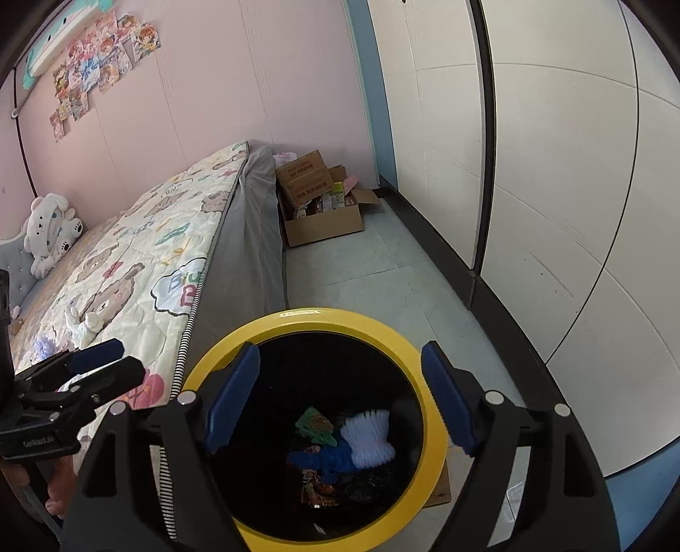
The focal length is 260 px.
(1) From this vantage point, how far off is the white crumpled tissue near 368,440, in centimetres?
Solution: 32.5 cm
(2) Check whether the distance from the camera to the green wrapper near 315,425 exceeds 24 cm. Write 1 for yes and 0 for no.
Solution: 1
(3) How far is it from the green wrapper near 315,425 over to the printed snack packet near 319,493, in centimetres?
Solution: 11.9 cm
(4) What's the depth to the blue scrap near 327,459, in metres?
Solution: 0.342 m
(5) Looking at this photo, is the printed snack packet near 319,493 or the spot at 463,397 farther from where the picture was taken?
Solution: the printed snack packet near 319,493
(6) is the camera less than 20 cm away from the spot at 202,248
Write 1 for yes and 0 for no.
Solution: 0
